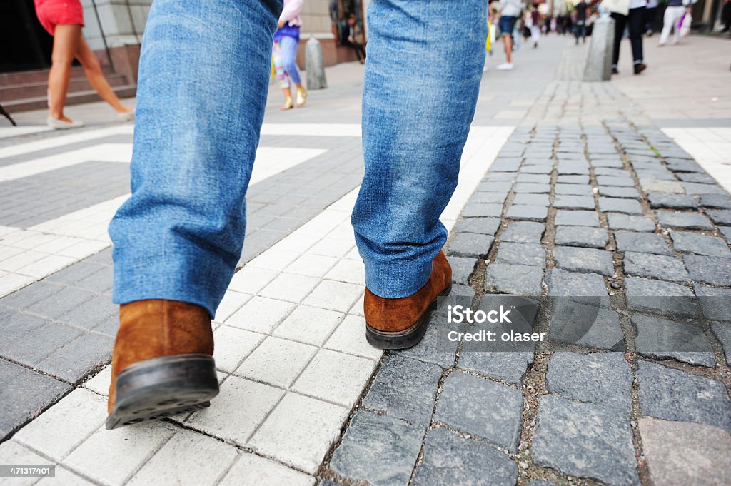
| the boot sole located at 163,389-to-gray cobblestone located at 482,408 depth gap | 10 cm |
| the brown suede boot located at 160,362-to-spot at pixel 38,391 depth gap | 14 cm |
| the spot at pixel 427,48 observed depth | 51 cm |
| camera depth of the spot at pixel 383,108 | 53 cm |
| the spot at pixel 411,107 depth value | 52 cm |
